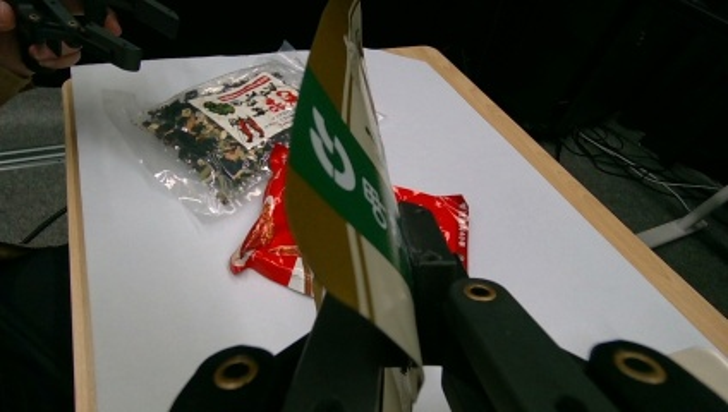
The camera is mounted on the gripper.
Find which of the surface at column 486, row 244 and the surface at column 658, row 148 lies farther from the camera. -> The surface at column 658, row 148.
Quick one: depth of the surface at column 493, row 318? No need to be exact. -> Approximately 64 mm.
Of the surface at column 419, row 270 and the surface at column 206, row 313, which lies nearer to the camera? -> The surface at column 419, row 270.
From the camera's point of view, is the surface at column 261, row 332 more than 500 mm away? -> No.
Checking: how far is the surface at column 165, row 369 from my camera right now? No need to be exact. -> Approximately 267 mm.
